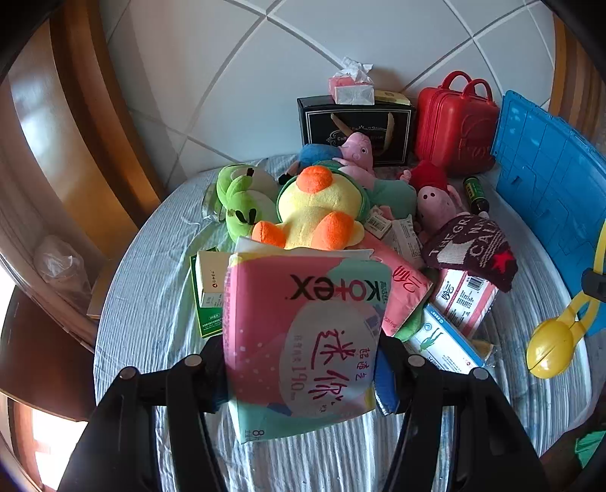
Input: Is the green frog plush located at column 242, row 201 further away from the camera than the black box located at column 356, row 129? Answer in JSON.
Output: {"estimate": false}
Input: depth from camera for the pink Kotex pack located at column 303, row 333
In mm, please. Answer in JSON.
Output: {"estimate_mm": 79}
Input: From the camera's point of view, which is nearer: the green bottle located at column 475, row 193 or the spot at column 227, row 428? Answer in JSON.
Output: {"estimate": "spot at column 227, row 428"}
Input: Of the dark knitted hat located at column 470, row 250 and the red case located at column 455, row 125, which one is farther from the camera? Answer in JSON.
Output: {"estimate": "red case"}
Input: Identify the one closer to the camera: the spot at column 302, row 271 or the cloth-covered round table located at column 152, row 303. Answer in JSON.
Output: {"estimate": "spot at column 302, row 271"}
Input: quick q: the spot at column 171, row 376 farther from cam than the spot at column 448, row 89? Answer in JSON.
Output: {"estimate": false}
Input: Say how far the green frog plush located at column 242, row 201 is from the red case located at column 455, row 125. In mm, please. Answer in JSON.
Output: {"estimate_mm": 488}
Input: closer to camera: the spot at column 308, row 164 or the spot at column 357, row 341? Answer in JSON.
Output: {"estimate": "spot at column 357, row 341"}
